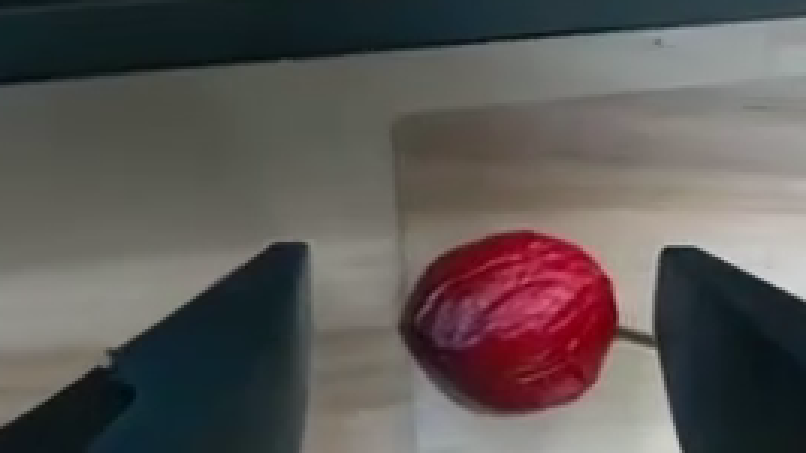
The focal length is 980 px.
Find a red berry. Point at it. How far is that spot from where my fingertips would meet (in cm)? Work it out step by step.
Where the fingertips would meet: pixel (488, 287), depth ~ 11.0 cm
Red berry: pixel (514, 321), depth ~ 10.5 cm
Ahead = object depth - fingertip depth = 10.5 - 11.0 = -0.5 cm
Right of the fingertips ~ 0.2 cm
Down from the fingertips ~ 0.3 cm
Straight-line distance = sqrt(ahead**2 + right**2 + down**2) = sqrt((-0.5)**2 + 0.2**2 + 0.3**2) = 0.6 cm
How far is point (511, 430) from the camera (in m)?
0.121
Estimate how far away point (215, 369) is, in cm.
7.4
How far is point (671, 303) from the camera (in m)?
0.101
